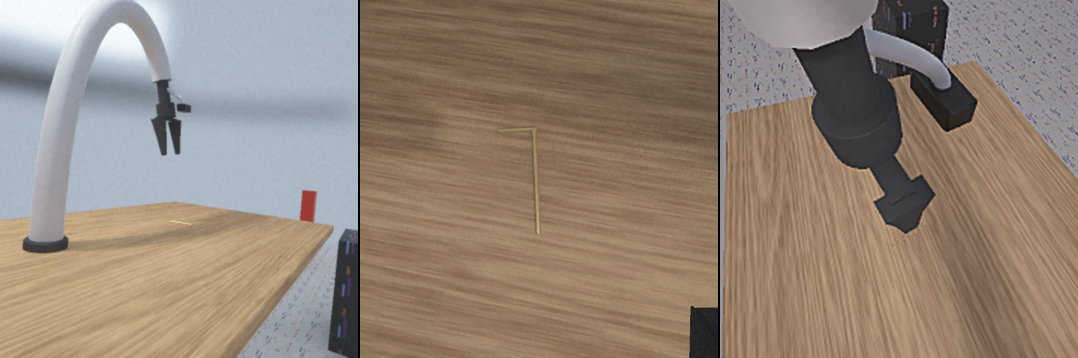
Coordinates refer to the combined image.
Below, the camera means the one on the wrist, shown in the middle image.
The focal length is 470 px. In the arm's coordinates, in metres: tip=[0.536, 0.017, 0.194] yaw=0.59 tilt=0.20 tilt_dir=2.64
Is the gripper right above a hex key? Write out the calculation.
Hex key: pixel (535, 168)
Where the gripper would land: (556, 240)
Error right in the picture ~ -0.015 m
Error up in the picture ~ 0.057 m
Picture right, in the arm's axes = (cos(yaw), sin(yaw)) = (cos(0.59), sin(0.59)) = (0.831, 0.556)
Picture up, in the arm's axes = (-sin(yaw), cos(yaw)) = (-0.556, 0.831)
Move = error right * picture right + error up * picture up = -0.015 * (0.831, 0.556) + 0.057 * (-0.556, 0.831) = (-0.044, 0.039) m
New position = tip + move = (0.536, 0.017) + (-0.044, 0.039) = (0.492, 0.056) m
Length of the move = sqrt((-0.044)**2 + 0.039**2) = 0.059 m
Lined up (within 0.02 m)? 0.059 >= 0.02, so no
